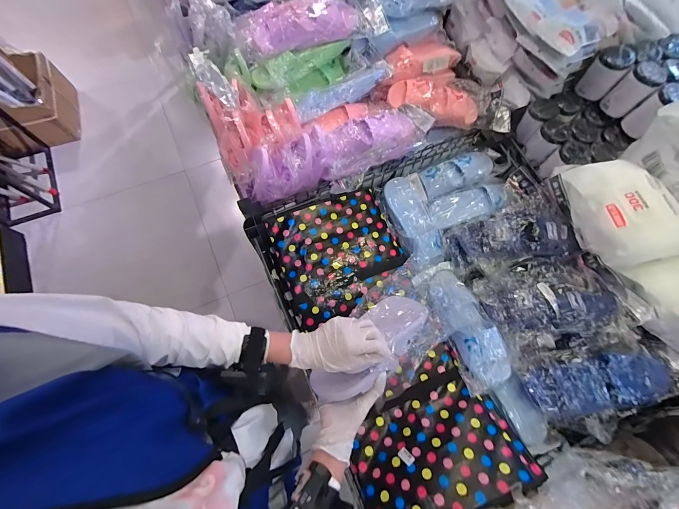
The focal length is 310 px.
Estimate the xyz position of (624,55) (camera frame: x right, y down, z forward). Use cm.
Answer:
(75.4, -52.7, 80.9)

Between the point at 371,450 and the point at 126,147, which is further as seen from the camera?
the point at 126,147

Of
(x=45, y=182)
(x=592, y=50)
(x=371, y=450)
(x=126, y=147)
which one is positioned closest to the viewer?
(x=371, y=450)

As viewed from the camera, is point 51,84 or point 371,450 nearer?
point 371,450

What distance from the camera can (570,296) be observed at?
734 millimetres

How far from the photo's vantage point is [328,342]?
1.557 ft

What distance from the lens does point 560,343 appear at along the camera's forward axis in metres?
0.738

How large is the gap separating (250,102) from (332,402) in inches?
29.58

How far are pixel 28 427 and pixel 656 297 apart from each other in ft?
3.362

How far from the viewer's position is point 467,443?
24.77 inches

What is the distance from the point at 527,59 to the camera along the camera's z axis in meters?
0.891

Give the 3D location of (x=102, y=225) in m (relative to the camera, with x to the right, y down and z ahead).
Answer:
(-1.433, -0.175, 1.844)

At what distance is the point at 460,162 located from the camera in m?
0.924

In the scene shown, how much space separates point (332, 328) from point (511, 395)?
54.9cm

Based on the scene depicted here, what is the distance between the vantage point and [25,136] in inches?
72.13

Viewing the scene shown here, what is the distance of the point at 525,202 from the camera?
85.1cm

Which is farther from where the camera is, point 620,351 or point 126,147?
point 126,147

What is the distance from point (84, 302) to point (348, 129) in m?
0.701

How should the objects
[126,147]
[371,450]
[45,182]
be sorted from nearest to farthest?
[371,450], [45,182], [126,147]

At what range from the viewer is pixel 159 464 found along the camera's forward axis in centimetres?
22.9

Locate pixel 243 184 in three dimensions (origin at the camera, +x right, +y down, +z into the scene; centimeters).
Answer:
(-25.3, -18.6, 80.9)

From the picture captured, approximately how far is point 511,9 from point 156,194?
1961 millimetres

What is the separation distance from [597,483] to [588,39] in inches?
41.23
